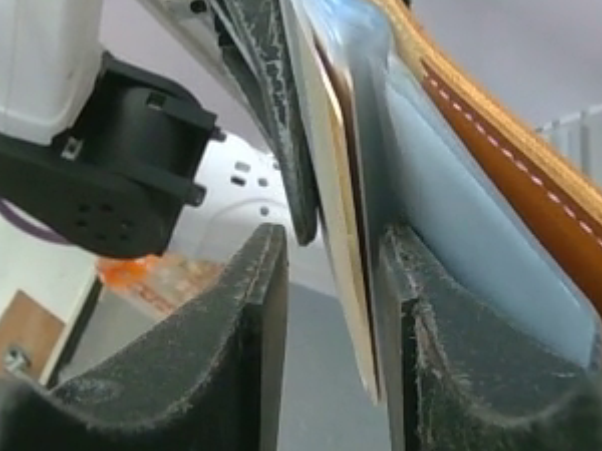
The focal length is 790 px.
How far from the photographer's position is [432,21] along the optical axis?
697 millimetres

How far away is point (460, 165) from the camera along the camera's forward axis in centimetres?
11.2

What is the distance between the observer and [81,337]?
9.793ft

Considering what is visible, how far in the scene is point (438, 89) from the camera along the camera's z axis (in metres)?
0.12

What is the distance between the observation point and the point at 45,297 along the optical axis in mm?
2937

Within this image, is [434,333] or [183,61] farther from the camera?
[183,61]

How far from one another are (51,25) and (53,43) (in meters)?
0.01

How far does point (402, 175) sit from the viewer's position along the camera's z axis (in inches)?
5.08

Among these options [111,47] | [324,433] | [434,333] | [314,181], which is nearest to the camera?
[434,333]

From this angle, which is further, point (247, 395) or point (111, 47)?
point (111, 47)

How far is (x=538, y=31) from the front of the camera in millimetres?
675

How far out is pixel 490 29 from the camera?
68.6 centimetres

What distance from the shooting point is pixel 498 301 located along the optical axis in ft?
0.36

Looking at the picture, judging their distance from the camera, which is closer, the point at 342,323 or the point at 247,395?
the point at 247,395

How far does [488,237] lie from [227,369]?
46 millimetres

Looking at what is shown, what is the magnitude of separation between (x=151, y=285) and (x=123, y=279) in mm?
30

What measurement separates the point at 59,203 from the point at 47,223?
0.02m

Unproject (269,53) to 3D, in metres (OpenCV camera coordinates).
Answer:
(-0.007, -0.042, 0.188)

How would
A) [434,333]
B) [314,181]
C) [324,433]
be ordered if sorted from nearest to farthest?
1. [434,333]
2. [314,181]
3. [324,433]

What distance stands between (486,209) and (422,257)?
0.050 feet

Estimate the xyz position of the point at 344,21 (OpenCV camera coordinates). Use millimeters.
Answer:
(7, -34, 130)

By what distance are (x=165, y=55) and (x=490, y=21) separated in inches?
12.15

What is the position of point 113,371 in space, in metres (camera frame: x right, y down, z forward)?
(-0.019, 0.014, 0.081)
